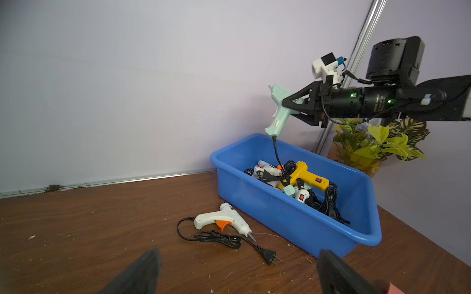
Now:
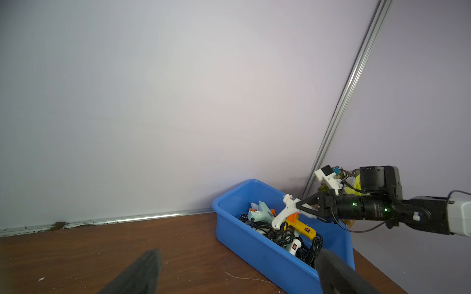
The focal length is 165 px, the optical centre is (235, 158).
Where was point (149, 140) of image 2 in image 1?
[131, 88]
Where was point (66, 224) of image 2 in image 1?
[61, 187]
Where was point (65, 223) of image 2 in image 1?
[60, 186]
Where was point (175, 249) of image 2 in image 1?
[174, 207]
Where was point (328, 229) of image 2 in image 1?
[345, 179]
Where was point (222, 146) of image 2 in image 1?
[218, 95]
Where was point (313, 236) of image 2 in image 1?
[326, 186]
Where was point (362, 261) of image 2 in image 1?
[383, 214]
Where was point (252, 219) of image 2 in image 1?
[258, 172]
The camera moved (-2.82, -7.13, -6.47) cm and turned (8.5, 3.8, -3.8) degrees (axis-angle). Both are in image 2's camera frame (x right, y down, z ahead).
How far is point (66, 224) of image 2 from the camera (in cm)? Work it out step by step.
In image 1: (61, 187)
Lens distortion: small, but non-square pixels can throw off triangulation
Depth by eye: about 46.9 cm
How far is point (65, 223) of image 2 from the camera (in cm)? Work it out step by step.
In image 1: (60, 186)
Lens distortion: small
With the camera's turn undone = (60, 186) rotated by (-8.5, -3.8, 3.8) degrees = (26, 202)
Shift in x = 26 - 65 = -39 px
Pixels from centre = 26 - 235 = -209 px
Depth = (focal length * move right - pixels from centre * move ahead) / shift = (165 * (-2.82) - (-209) * (-6.47)) / (-39) = (-465.3 - 1352.23) / (-39) = -1817.53 / (-39) = 46.6 cm
